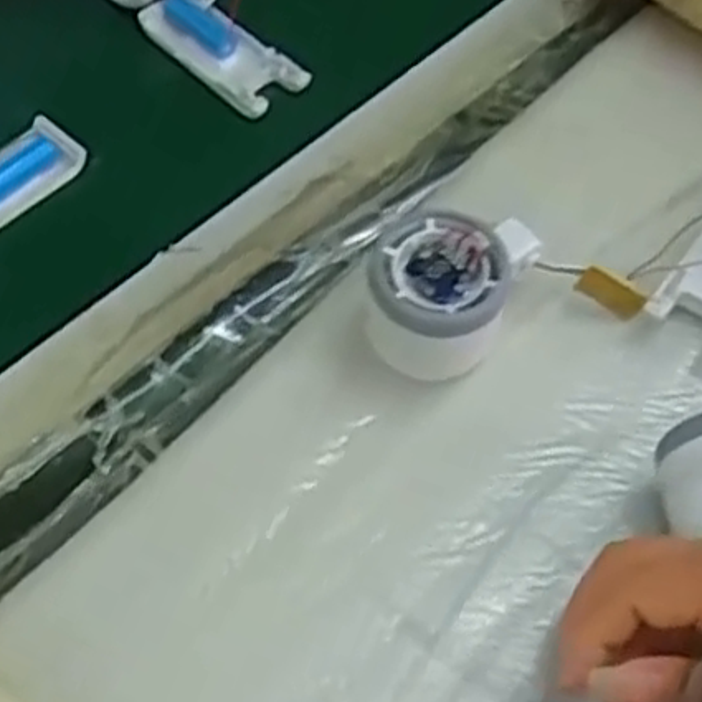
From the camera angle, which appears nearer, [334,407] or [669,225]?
[334,407]

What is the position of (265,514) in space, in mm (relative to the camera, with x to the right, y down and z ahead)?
(-36, 68, 450)

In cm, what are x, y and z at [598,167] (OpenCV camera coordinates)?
(12.1, -9.0, 55.1)

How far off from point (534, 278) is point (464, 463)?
3.59 inches

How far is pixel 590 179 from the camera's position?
550mm

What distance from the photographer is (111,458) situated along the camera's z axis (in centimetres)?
46.3

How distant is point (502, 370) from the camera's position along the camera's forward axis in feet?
1.613

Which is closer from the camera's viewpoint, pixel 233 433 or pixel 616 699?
pixel 616 699

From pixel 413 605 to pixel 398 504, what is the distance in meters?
0.045

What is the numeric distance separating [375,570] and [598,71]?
0.300 m

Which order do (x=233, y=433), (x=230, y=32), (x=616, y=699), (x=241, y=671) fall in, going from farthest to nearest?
(x=230, y=32), (x=233, y=433), (x=241, y=671), (x=616, y=699)

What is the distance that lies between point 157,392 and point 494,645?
180 millimetres

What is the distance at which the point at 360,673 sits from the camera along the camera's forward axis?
1.352ft

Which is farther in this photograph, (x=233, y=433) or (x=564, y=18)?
(x=564, y=18)

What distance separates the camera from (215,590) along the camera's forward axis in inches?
16.85

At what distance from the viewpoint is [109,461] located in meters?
0.462

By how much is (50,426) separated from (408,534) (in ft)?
0.533

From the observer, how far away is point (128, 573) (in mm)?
428

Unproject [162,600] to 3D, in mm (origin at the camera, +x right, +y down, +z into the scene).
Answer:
(-75, 99, 422)

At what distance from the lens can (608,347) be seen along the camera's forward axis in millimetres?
501

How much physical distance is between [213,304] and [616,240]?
20.4 cm

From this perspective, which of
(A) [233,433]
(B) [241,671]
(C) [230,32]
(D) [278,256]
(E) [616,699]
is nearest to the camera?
(E) [616,699]

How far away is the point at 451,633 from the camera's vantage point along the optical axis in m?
0.425
